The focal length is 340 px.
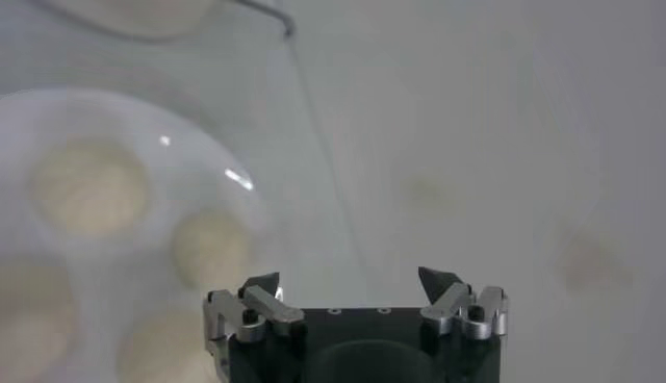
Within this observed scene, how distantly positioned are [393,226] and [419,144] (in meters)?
0.136

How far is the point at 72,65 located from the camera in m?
0.313

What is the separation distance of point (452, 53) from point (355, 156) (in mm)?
213

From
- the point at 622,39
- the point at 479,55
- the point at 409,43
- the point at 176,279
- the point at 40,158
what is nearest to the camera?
the point at 40,158

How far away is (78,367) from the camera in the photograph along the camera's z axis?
0.803ft

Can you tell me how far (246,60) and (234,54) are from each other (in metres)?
0.020

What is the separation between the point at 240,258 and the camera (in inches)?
15.04

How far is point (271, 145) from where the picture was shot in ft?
1.622

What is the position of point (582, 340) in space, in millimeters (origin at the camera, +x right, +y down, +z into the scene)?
(312, 181, 429)

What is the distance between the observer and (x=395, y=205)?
0.550m

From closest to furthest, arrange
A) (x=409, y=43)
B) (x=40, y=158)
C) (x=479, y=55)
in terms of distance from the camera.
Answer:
(x=40, y=158), (x=479, y=55), (x=409, y=43)

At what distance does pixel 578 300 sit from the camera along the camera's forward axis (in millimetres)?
428

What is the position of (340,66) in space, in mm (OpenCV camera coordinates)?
(9, -224, 584)

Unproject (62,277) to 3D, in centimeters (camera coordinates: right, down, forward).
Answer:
(-20.4, 6.0, 25.4)

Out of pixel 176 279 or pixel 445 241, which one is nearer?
pixel 176 279

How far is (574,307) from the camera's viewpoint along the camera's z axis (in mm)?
430

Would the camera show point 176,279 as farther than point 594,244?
No

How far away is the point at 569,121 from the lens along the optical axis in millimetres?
419

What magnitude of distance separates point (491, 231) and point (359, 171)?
0.738 feet

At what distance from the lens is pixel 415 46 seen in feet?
1.695

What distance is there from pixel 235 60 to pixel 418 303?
459mm

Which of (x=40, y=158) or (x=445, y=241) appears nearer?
(x=40, y=158)

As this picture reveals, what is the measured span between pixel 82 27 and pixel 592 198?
590mm
